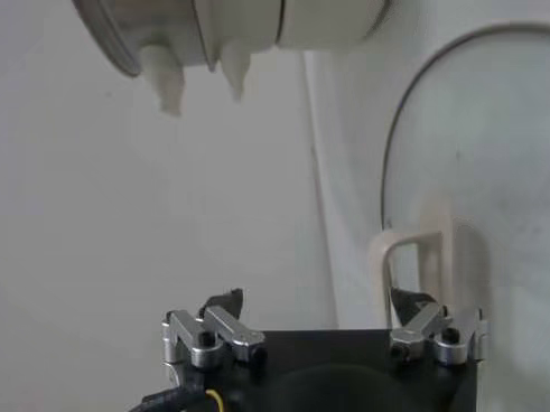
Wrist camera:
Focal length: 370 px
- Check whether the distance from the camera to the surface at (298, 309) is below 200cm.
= Yes
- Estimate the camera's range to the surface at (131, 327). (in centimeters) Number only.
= 66.0
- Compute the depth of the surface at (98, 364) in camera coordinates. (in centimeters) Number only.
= 66.5
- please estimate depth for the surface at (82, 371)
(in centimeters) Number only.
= 66.4
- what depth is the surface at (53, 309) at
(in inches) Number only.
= 25.2
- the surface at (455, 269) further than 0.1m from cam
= Yes
